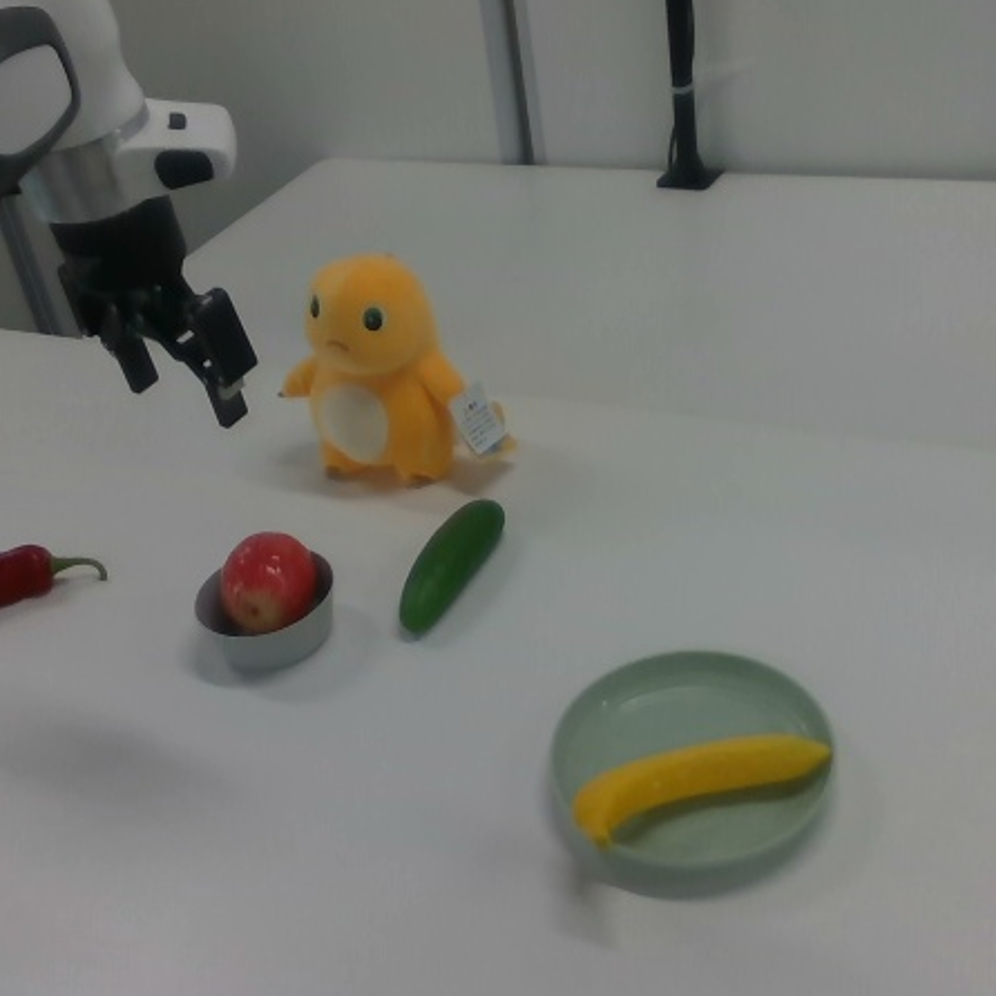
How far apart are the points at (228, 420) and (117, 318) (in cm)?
9.9
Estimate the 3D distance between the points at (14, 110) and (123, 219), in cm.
13.3
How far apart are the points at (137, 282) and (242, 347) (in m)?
0.08
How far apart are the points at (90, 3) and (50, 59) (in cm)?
5.5
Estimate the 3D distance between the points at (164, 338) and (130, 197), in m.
0.10
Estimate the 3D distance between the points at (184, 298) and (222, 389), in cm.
6.7
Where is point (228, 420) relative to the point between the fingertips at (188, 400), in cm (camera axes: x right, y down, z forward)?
3.5, 1.5, -3.3
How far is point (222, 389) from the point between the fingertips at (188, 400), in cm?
6.5
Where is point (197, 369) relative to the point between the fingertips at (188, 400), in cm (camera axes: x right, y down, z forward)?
2.0, -1.8, -6.3
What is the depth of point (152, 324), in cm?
87.0
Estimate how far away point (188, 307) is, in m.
0.84
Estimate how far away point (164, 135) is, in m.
0.80
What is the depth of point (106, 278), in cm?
83.6
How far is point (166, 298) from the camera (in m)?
0.86
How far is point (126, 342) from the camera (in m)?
0.94
